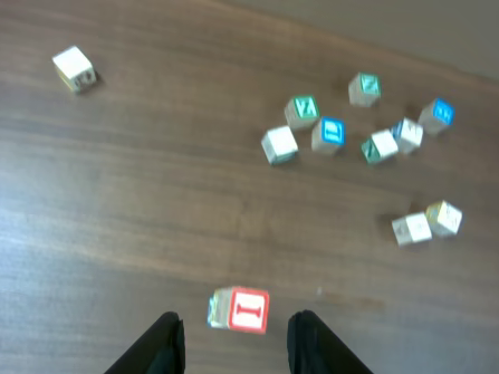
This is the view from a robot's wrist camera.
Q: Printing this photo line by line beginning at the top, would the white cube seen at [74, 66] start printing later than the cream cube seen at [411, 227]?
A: no
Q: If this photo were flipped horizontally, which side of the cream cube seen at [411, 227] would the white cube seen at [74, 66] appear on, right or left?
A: right
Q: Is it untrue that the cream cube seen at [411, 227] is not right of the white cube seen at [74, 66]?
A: yes
